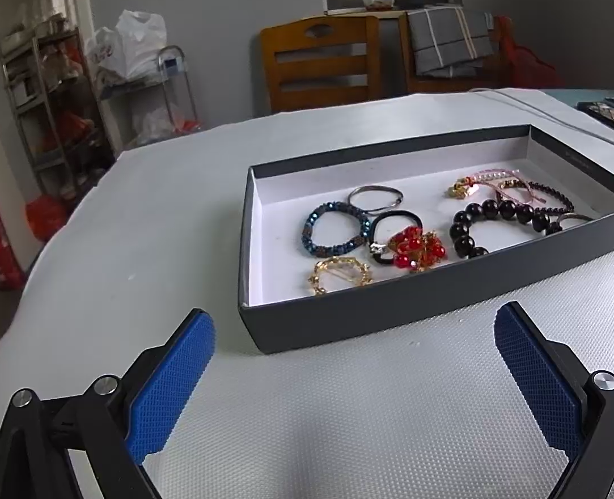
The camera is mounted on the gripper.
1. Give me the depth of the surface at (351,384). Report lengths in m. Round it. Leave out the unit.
0.17
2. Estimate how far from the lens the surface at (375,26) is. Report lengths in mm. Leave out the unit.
962
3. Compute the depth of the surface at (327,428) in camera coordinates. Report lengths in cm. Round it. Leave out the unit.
15
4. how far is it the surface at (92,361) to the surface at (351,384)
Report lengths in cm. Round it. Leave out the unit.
18
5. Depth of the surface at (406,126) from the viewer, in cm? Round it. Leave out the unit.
43
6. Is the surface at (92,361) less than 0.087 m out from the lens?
No
